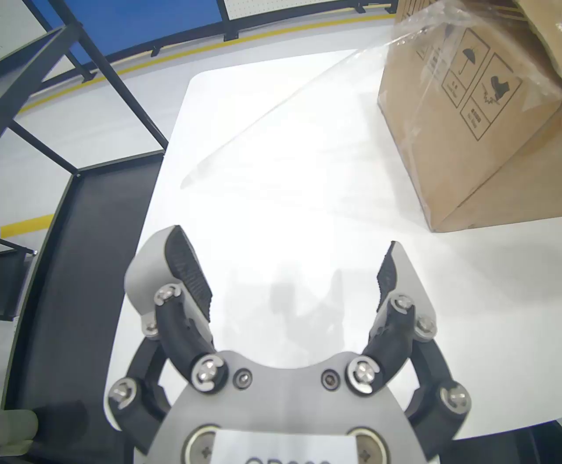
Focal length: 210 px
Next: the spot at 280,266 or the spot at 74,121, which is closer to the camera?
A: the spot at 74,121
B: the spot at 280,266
B: the spot at 280,266
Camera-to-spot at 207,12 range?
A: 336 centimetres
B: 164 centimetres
B: 164 centimetres
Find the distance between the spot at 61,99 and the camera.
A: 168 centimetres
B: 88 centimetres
A: 168 centimetres
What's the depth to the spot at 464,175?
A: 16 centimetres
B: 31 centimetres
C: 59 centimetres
A: 16 centimetres
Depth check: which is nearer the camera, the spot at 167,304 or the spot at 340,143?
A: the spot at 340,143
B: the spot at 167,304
B: the spot at 167,304
